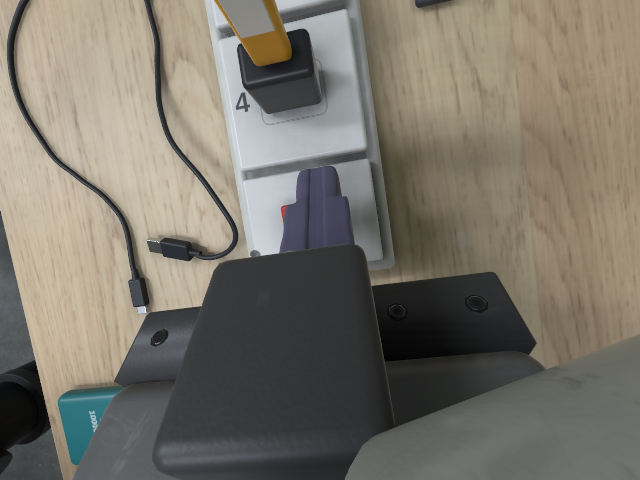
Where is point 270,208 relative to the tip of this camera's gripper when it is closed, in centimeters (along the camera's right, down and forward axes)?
(-3.3, 0.6, 3.4)

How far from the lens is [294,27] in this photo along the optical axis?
0.176 meters

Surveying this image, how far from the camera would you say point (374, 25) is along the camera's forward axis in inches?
8.18

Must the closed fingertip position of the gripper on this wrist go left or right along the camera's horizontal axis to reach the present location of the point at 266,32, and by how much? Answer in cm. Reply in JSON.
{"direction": "left", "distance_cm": 2.2}

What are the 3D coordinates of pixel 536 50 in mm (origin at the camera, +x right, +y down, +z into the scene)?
(148, -130, 198)

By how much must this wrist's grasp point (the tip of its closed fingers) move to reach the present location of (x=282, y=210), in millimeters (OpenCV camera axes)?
(-25, 8, 28)

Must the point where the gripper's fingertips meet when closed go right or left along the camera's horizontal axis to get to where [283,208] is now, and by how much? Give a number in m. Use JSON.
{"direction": "left", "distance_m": 0.024}

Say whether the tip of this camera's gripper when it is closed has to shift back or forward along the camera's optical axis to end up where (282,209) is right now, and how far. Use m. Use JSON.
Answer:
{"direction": "forward", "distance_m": 0.028}

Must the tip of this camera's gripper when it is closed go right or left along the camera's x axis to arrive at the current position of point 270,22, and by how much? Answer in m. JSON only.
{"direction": "left", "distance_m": 0.019}

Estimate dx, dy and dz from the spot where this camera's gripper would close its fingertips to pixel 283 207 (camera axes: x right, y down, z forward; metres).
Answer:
(-0.024, 0.006, 0.028)

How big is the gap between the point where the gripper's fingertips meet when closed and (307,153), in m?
0.039

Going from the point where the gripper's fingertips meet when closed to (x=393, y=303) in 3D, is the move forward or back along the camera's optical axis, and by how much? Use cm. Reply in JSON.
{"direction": "back", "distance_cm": 8.6}

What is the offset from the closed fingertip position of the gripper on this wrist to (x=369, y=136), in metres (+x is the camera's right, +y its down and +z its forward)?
(0.031, -0.039, 0.029)

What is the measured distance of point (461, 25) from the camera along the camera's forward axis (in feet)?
0.661

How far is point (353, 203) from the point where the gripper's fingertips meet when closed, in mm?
34

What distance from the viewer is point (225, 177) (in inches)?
9.06

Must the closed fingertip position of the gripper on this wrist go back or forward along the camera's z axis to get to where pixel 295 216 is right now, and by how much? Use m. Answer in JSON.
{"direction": "back", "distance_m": 0.038}
